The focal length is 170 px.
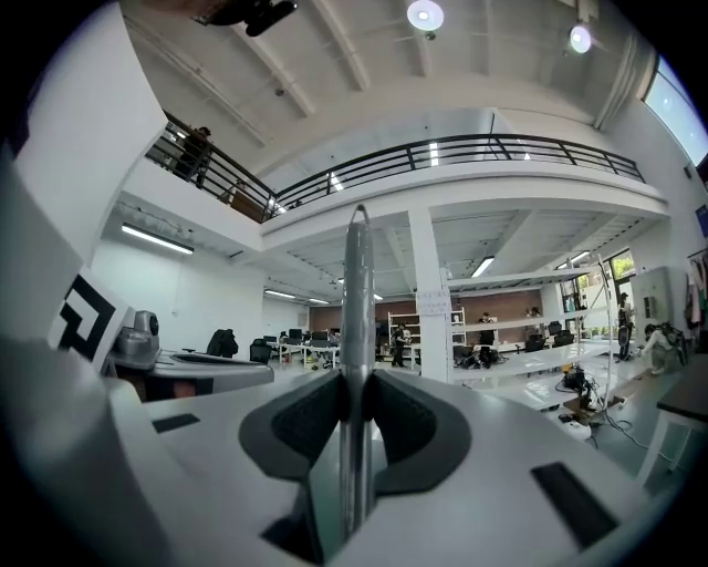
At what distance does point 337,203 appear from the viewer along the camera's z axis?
185.8cm

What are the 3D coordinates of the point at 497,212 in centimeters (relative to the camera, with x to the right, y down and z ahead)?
(188.6, -101.4, 177.8)

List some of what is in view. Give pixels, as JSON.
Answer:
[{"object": "thin grey handle", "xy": [356, 287]}]

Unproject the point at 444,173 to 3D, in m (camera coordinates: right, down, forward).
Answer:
(0.875, -1.164, 1.414)

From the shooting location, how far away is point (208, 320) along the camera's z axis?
8.082ft

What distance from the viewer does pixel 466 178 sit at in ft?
4.600

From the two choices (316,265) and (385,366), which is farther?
(385,366)

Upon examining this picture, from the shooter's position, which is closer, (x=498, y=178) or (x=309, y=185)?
(x=498, y=178)

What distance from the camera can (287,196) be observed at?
279.4 centimetres

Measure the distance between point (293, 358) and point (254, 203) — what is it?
5.587m

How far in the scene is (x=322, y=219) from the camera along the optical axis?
6.563 feet

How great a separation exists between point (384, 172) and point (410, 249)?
1.472 metres

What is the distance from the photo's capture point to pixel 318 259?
343.5 centimetres

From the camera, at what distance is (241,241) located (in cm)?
206.7

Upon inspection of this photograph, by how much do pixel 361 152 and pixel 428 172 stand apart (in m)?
3.819

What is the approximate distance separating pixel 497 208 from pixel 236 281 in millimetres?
4535

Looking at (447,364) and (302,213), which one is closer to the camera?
(447,364)

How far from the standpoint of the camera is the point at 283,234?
2241 millimetres
